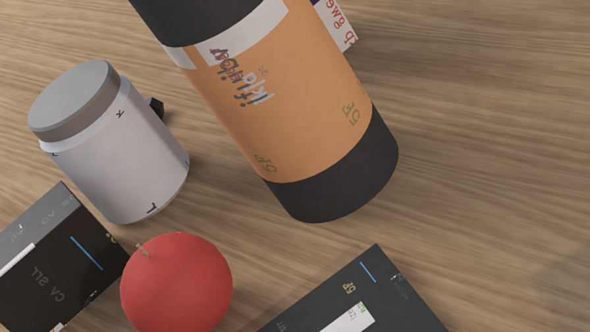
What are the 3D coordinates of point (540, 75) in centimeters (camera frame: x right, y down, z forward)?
(15.7, -5.8, 63.4)

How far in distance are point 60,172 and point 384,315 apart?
0.428m

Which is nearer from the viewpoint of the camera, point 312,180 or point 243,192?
point 312,180

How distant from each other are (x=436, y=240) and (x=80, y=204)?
0.253m

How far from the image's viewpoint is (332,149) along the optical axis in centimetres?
60.3

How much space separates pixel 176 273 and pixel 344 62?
0.164 m

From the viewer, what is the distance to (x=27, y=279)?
0.677m

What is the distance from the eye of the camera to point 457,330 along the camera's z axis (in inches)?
20.48

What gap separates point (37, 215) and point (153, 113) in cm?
11.3

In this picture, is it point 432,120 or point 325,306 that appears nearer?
point 325,306

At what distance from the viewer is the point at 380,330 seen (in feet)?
1.745

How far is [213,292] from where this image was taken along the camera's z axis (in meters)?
0.589

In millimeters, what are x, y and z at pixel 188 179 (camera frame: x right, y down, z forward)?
(-82, 10, 758)

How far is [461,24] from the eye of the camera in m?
0.720

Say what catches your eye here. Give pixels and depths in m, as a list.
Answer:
- jar [109,142]: 0.702 m

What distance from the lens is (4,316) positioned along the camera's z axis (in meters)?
0.678

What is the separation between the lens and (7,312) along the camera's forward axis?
67.8cm

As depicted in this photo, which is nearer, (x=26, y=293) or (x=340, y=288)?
(x=340, y=288)
